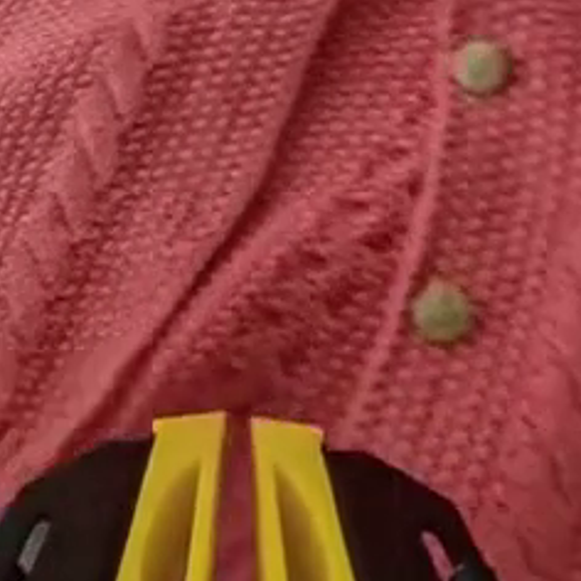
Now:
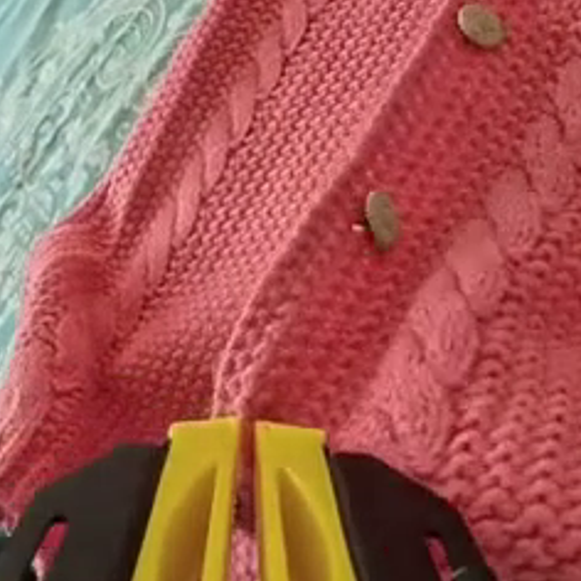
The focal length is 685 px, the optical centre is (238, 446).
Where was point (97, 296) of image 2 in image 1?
out of view
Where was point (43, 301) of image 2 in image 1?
out of view
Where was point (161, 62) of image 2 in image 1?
out of view
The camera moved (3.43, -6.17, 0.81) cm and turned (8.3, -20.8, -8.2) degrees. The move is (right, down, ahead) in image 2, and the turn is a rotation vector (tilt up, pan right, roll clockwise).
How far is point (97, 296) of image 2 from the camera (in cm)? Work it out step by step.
In image 1: out of view, so can't triangulate
Depth: about 30.3 cm
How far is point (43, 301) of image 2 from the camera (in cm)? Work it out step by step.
In image 1: out of view, so can't triangulate
Depth: about 28.5 cm
